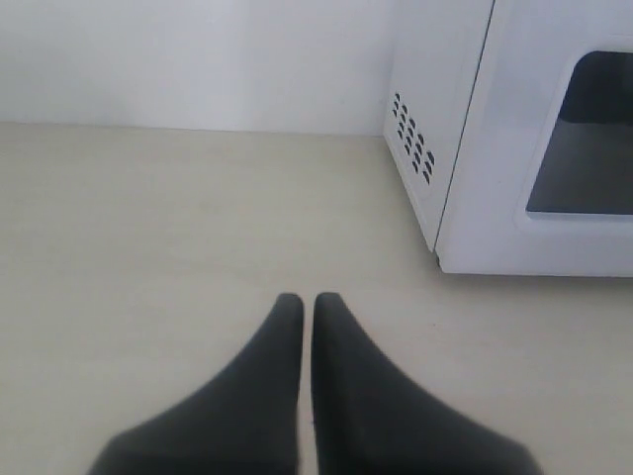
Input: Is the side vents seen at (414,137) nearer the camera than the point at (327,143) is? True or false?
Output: True
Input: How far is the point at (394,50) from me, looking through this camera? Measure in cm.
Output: 61.2 cm
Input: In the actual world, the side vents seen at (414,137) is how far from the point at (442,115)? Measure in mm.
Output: 79 mm
